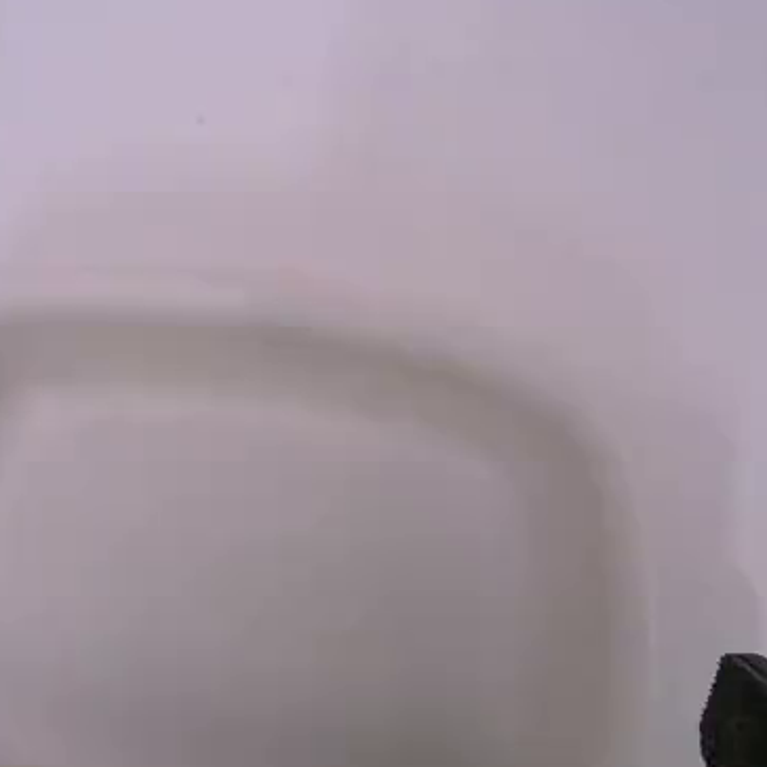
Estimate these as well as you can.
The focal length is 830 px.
Operator: Tell me the sideways distance I'd have to cover to line up with the white dish at (251, 523). Use a full sentence.
Robot: Laterally, the white dish at (251, 523) lies away from the gripper tips by 1.8 cm to the left.
Operator: What is the projected distance from the fingertips to the white dish at (251, 523) along the approach direction? Use a full sentence.
Robot: Ignoring sideways offset, the white dish at (251, 523) is ahead of the fingertips along the approach axis by 11.4 cm.
